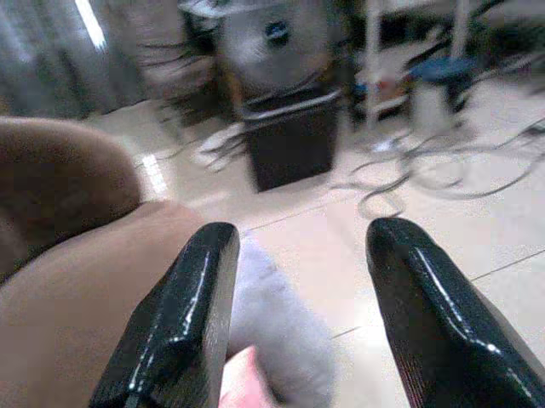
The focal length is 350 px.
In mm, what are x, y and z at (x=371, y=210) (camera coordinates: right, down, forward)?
(358, 25, 1297)

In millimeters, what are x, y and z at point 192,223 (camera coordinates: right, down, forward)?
(-201, 49, 838)

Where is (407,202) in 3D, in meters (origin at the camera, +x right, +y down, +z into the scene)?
(0.491, -0.003, 1.295)

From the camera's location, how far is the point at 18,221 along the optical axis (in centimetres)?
82.2

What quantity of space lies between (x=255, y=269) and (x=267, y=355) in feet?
0.54

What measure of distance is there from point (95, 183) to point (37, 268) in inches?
9.19

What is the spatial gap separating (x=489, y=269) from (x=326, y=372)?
0.58 metres

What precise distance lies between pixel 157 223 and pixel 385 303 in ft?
2.67

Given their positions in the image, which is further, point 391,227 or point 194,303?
point 391,227

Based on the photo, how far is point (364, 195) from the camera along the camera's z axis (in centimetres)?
137.5

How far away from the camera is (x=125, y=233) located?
82.9cm

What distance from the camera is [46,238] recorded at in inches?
34.01

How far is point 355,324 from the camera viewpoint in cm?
94.0

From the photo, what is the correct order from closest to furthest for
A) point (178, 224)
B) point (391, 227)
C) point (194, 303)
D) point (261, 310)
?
point (194, 303) → point (391, 227) → point (261, 310) → point (178, 224)

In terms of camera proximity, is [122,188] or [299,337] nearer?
[299,337]

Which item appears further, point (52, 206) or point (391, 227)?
point (52, 206)

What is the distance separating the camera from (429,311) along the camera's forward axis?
0.06m

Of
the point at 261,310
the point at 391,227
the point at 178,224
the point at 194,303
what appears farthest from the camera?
the point at 178,224

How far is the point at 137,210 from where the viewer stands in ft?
3.07

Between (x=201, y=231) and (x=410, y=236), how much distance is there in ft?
0.17

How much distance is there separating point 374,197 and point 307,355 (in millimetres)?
771

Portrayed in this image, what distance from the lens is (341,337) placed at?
0.92 m

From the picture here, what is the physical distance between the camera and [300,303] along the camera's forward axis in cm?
78.0
